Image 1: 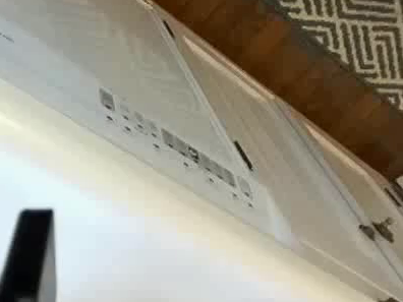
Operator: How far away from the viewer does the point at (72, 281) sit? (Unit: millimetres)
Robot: 555 millimeters
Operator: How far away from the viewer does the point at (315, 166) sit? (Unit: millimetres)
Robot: 1399 millimeters
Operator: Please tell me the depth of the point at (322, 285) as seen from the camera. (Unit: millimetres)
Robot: 669 millimeters
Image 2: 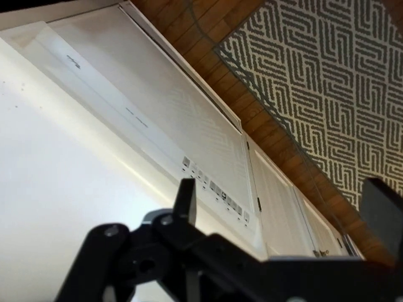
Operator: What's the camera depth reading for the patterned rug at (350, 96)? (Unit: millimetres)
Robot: 1358 millimeters
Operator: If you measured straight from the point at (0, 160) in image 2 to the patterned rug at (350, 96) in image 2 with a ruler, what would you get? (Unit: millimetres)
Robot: 1339 millimeters
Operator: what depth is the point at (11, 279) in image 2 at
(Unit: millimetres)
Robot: 577 millimeters
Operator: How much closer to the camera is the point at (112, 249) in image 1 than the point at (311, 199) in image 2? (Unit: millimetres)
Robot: 1092 millimeters
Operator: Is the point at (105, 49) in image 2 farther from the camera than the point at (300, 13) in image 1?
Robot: Nope
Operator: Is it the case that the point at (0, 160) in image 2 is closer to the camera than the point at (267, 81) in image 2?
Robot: Yep
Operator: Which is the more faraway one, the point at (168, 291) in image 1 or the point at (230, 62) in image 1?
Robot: The point at (230, 62) in image 1
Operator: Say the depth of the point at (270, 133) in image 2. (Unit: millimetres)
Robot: 1456 millimeters
